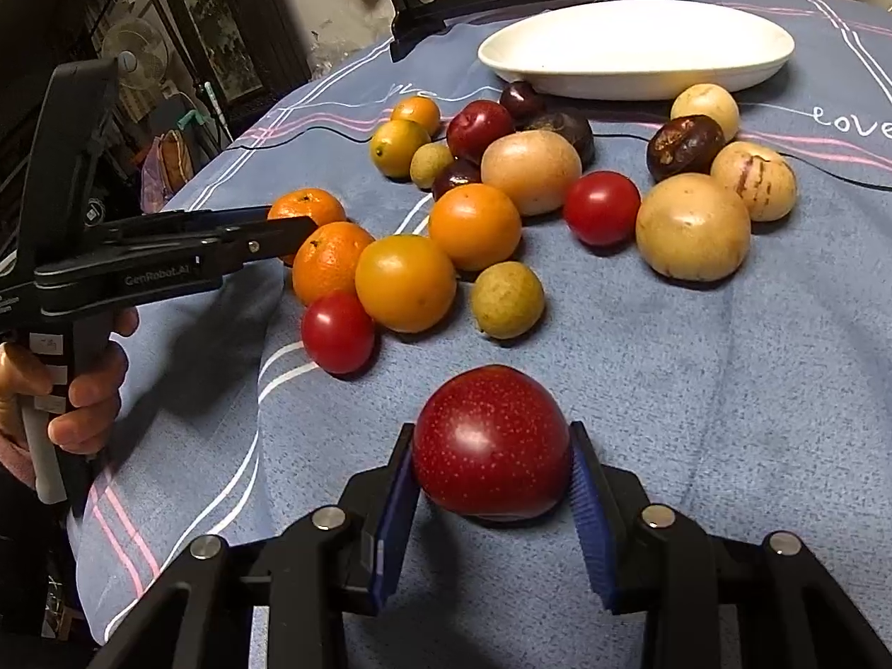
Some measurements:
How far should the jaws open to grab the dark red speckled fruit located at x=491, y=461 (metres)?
0.038 metres
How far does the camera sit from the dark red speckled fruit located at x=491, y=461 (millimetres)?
94 millimetres
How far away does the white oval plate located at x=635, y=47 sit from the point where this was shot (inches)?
12.3 inches
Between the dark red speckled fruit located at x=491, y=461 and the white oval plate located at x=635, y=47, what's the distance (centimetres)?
37.2 centimetres
